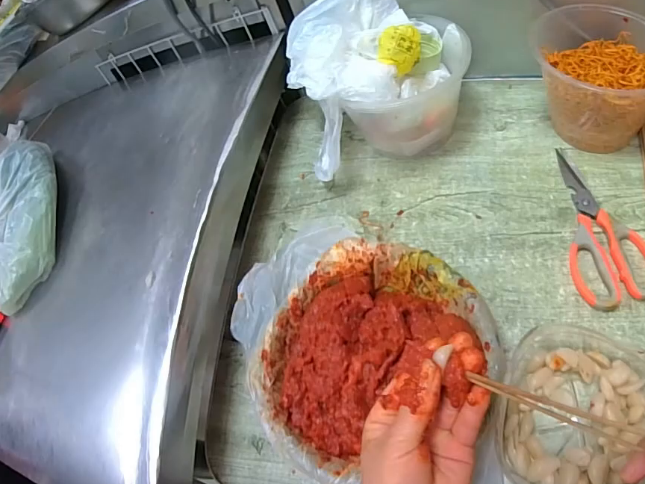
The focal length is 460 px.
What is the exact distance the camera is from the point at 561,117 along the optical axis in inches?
17.98

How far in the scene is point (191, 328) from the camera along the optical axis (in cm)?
42.7

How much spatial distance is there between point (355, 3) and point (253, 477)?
512 millimetres

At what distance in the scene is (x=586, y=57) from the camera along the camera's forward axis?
0.429 metres

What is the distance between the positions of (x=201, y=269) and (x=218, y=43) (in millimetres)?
364

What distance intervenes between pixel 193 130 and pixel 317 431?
1.187ft

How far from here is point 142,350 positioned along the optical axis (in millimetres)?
396

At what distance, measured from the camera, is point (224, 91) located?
1.805 ft

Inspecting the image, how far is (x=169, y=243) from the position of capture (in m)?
0.448

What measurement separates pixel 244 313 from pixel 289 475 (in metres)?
0.168

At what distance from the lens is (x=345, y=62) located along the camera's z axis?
461 millimetres

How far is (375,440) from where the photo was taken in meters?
0.270

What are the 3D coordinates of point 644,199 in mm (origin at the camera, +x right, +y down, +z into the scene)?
(349, -54, 415)

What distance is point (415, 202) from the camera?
0.514m

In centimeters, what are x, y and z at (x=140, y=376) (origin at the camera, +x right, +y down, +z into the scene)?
(-17.2, 11.4, 38.4)

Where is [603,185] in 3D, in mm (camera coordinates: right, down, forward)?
(307, -69, 439)

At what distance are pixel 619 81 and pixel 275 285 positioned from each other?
41.7cm
